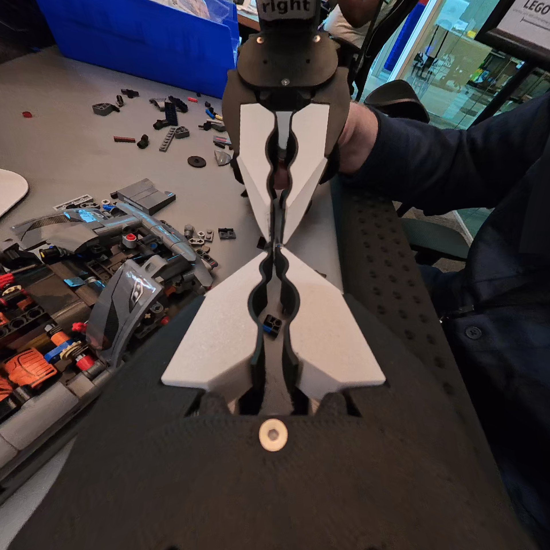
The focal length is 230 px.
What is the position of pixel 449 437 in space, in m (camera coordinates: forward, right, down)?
(0.052, 0.040, 0.037)

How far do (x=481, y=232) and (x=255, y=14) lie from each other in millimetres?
1673

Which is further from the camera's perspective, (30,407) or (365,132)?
(365,132)

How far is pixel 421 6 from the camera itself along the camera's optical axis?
3536mm

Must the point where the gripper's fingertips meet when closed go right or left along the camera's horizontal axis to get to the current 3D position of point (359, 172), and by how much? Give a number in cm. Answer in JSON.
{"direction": "right", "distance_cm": 11.2}

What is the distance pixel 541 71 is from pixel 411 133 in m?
3.953

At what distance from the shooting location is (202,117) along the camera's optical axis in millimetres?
388

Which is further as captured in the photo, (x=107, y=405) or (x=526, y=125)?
(x=526, y=125)

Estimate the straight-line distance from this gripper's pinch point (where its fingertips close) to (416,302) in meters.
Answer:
0.180

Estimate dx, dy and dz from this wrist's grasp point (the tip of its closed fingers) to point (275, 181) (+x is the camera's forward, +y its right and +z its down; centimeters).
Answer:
(7.9, 0.0, -7.8)

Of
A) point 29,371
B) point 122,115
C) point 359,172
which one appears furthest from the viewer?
point 122,115

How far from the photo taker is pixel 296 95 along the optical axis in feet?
0.551

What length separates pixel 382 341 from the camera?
7.5 cm

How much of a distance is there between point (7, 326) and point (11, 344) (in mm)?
11

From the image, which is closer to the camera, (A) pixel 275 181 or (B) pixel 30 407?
(B) pixel 30 407

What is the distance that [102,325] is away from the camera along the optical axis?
0.114 meters

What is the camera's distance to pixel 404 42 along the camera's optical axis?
3.769 metres

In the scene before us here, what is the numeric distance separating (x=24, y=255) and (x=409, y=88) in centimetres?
58.6

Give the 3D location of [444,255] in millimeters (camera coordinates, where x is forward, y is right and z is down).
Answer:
(500, 366, -42)

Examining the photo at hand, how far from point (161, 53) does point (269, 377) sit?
52.4 centimetres

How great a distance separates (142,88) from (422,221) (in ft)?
2.003

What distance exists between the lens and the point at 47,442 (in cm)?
11.9

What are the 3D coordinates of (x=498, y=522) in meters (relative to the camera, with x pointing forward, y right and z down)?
(0.041, 0.040, 0.044)

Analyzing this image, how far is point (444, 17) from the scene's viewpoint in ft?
10.474

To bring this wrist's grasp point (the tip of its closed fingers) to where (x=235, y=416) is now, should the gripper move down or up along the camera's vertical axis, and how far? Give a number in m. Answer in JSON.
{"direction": "down", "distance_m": 0.048}

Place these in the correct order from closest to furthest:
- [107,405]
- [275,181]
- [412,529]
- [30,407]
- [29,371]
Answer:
[412,529]
[107,405]
[30,407]
[29,371]
[275,181]

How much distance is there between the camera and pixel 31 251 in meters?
0.161
